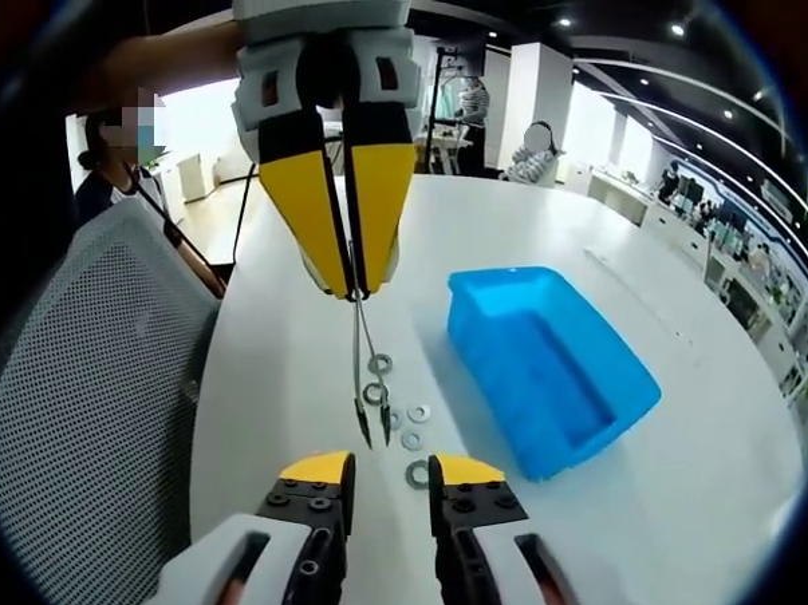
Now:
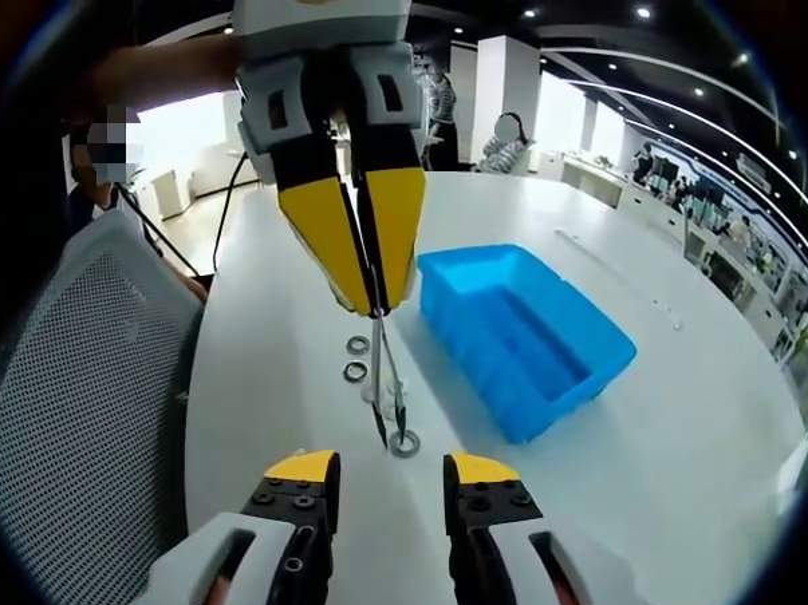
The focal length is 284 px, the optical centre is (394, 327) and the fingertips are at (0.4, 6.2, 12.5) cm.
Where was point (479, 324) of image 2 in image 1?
[507, 352]
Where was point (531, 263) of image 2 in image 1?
[562, 287]
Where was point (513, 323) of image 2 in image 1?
[543, 353]
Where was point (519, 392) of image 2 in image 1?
[542, 431]
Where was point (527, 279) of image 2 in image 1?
[557, 304]
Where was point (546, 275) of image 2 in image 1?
[576, 301]
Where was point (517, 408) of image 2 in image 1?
[540, 448]
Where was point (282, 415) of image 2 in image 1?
[295, 428]
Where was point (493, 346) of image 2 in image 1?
[520, 377]
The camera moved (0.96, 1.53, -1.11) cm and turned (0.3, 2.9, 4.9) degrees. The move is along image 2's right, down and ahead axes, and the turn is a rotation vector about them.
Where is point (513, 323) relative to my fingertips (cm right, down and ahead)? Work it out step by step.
Same point in image 1: (543, 353)
Lens distortion: too large to triangulate
Depth by eye ≈ 25.2 cm
Right of the camera ≈ 11.3 cm
Down from the camera ≈ -0.4 cm
Offset = (right, down, depth) - fingertips = (11.3, -0.4, 25.2) - (0.4, 6.2, 12.5) = (10.9, -6.6, 12.7) cm
Between the fingers? no
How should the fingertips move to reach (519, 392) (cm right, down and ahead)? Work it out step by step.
Same point in image 1: (542, 431)
Lens distortion: too large to triangulate
Depth by eye ≈ 14.8 cm
Right of the camera ≈ 7.1 cm
Down from the camera ≈ 3.7 cm
Offset = (right, down, depth) - fingertips = (7.1, 3.7, 14.8) - (0.4, 6.2, 12.5) = (6.7, -2.5, 2.3) cm
Between the fingers? no
